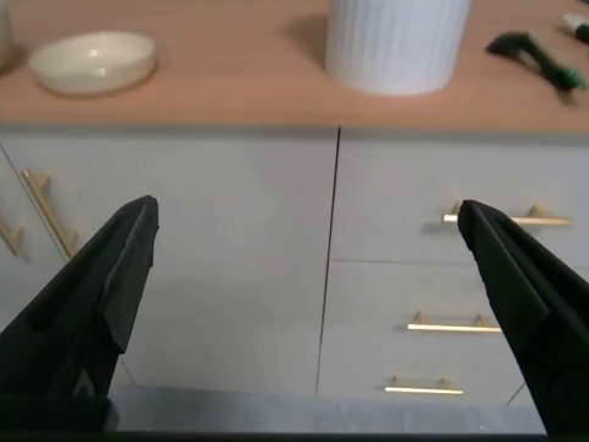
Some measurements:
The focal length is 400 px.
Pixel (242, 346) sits 83.4 centimetres from the camera.
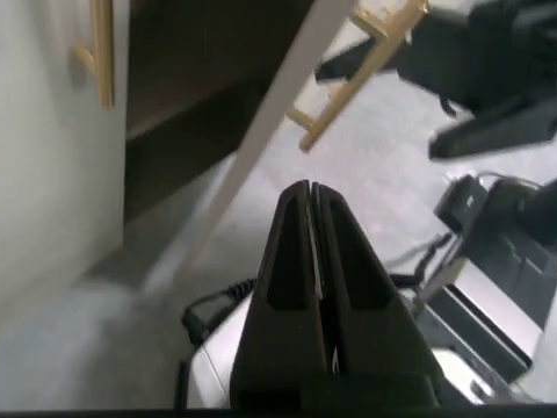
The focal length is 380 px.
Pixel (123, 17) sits 25.1 centimetres from the camera.
